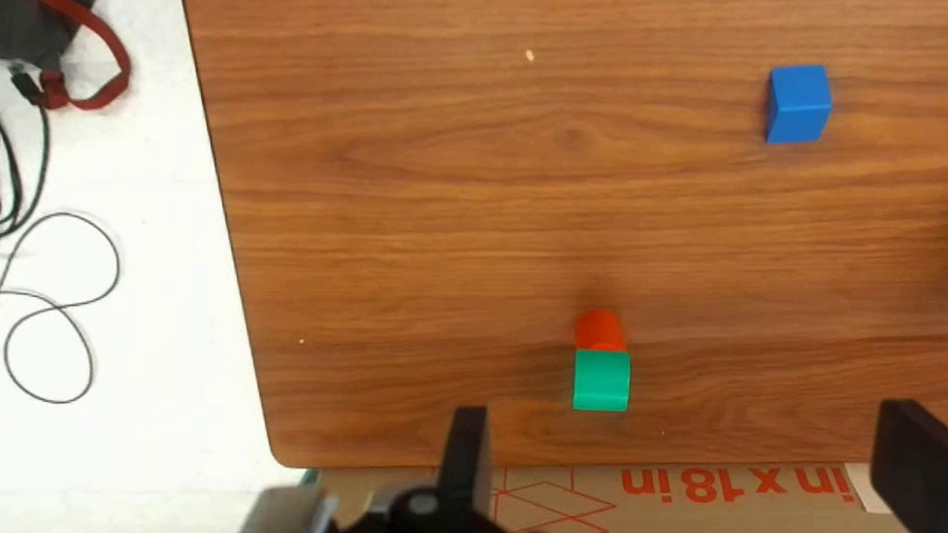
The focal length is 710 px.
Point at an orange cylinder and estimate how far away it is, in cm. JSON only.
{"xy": [597, 328], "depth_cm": 42.7}
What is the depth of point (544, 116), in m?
0.407
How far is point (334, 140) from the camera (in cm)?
41.3
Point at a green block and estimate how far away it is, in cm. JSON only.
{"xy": [601, 367], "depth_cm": 38.3}
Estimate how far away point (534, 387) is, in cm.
47.0
